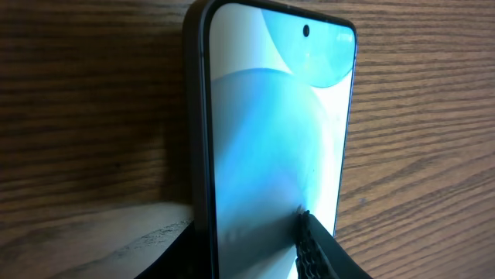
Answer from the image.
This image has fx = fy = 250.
As viewed from the wrist camera, by how much is the phone at pixel (x=271, y=50) above or below the gripper's line?
(A) 6.4 cm up
(B) 6.4 cm down
(A)
How much distance separates the camera from the phone at pixel (x=271, y=50)?
(A) 6.9 cm
(B) 13.2 cm
(A)
What's the horizontal offset of the phone at pixel (x=271, y=50) from the tool tip in this view, in cm?
0.7 cm to the right
